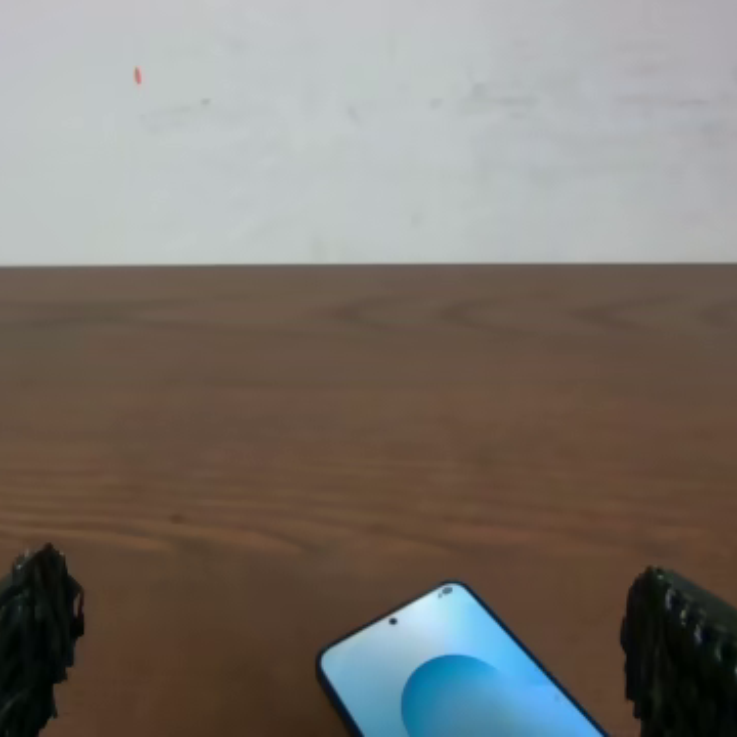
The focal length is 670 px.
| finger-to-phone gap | 18.1 centimeters |
